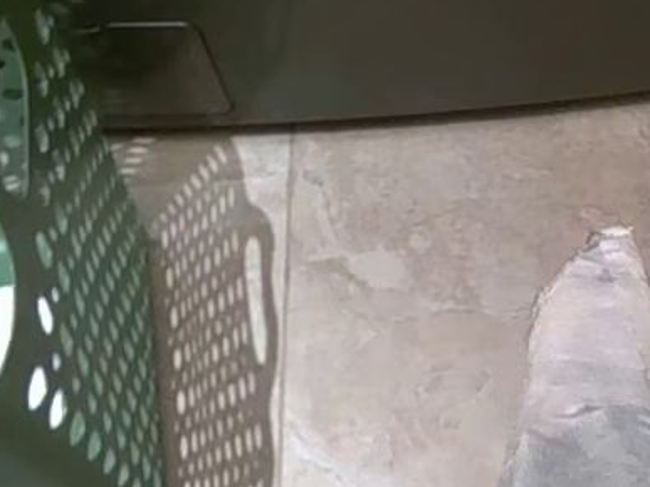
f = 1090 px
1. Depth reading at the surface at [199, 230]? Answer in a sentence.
The distance from the camera to the surface at [199, 230] is 92.9 centimeters.
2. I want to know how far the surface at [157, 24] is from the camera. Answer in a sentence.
The depth of the surface at [157, 24] is 85.4 centimeters.
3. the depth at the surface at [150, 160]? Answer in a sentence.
In this image, the depth of the surface at [150, 160] is roughly 97.4 centimeters.
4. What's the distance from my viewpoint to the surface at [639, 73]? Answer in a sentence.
The scene depth at the surface at [639, 73] is 86.4 centimeters.
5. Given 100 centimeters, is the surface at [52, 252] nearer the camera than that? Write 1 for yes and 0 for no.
1
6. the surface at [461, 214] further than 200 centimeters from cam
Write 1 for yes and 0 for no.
0
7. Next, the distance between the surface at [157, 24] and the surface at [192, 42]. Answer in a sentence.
The distance from the surface at [157, 24] to the surface at [192, 42] is 2.9 centimeters.
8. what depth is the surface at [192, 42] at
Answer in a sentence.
In this image, the depth of the surface at [192, 42] is roughly 86.6 centimeters.
